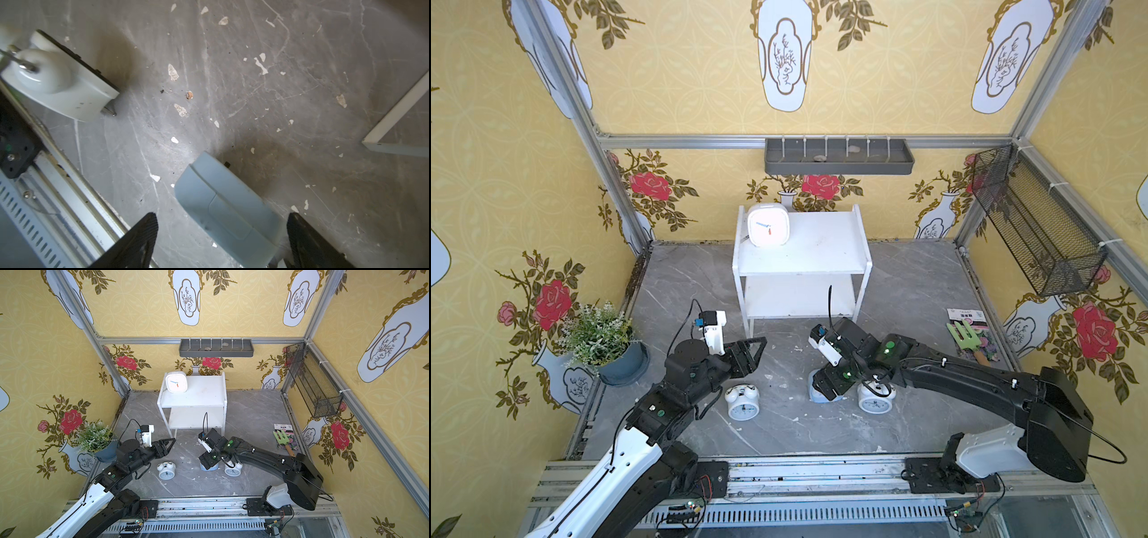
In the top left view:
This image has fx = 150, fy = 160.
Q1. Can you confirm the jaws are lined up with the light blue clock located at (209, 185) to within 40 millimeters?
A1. yes

